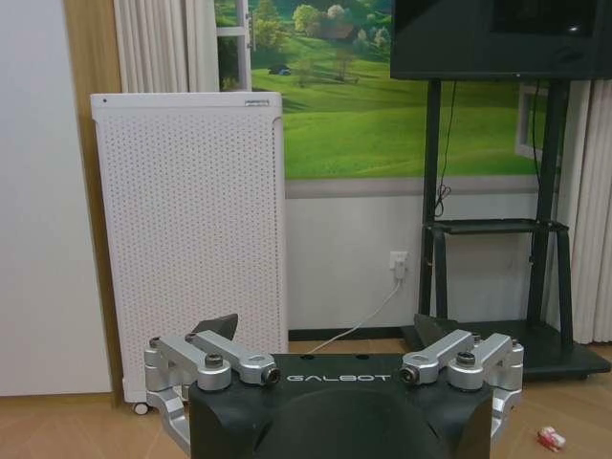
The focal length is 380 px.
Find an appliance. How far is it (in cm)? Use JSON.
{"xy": [191, 239], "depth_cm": 117.8}
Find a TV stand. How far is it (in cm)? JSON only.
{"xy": [540, 349], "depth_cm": 153.4}
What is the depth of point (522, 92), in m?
1.626
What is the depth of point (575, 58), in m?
1.380
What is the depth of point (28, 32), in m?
1.068
